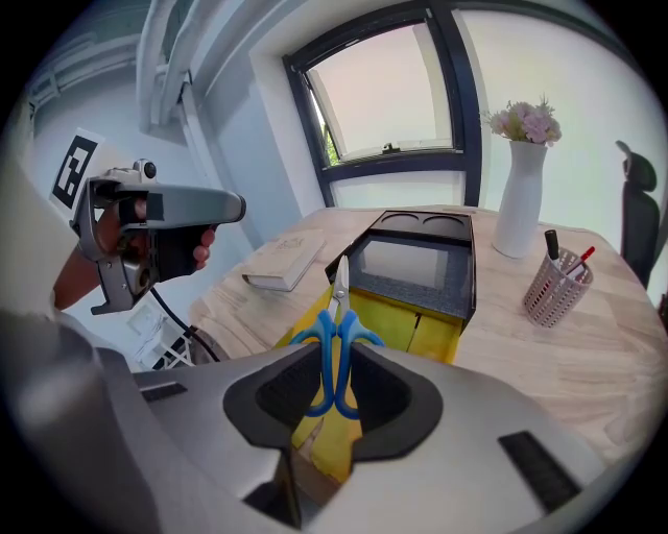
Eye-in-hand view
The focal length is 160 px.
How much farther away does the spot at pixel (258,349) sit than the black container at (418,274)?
3.6 centimetres
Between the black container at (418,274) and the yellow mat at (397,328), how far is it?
8.2 centimetres
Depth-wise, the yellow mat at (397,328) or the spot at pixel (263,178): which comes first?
the yellow mat at (397,328)
